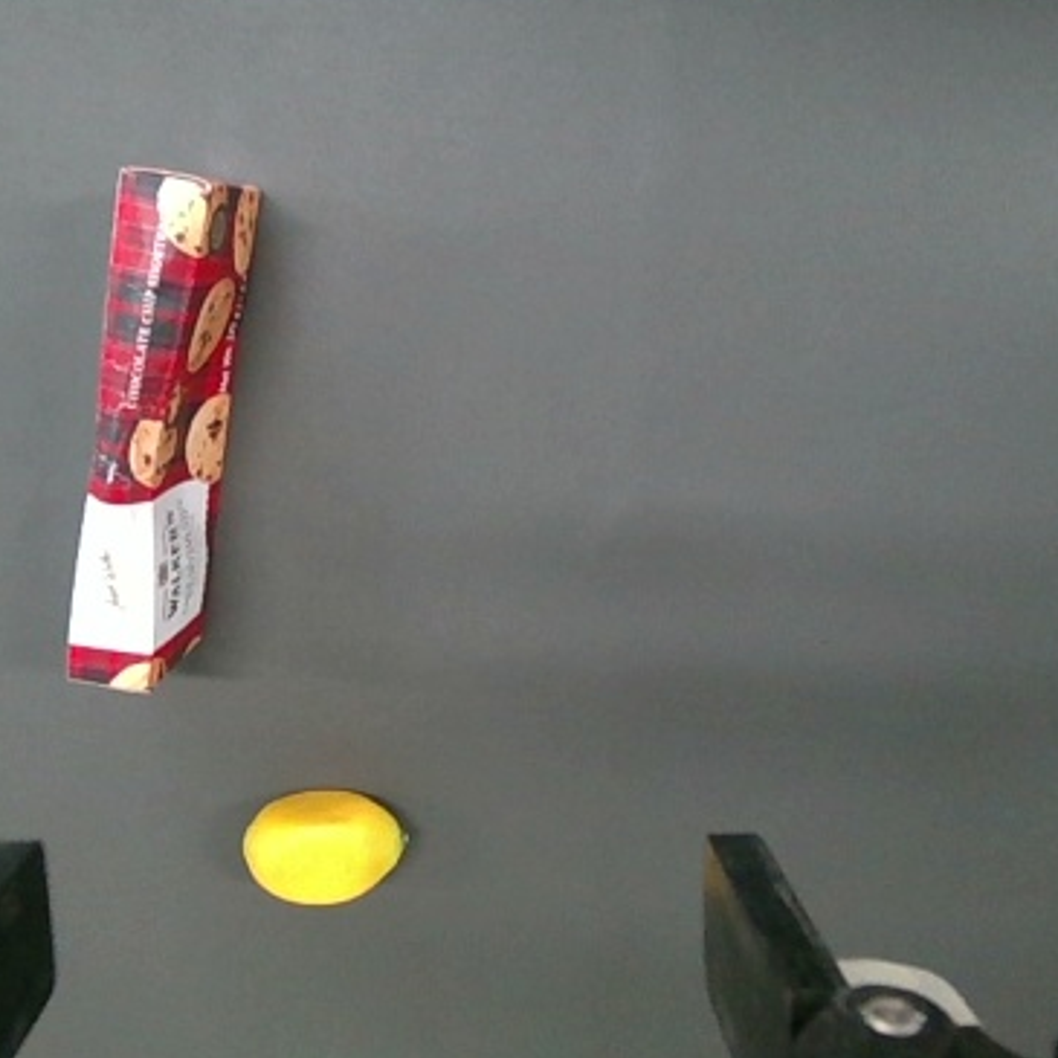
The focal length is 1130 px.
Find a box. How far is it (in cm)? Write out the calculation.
Pixel: (184, 242)
Opposite edges: (124, 689), (191, 177)
Size in the image = sqrt((191 - 124)^2 + (689 - 177)^2) = 516 px
Physical size: about 22.3 cm
Distance from the camera = focal length * physical size / size in the image = 1130 * 22.3 / 516 = 48.8 cm
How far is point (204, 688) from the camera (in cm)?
58.5
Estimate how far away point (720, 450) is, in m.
0.56
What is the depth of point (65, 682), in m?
0.58
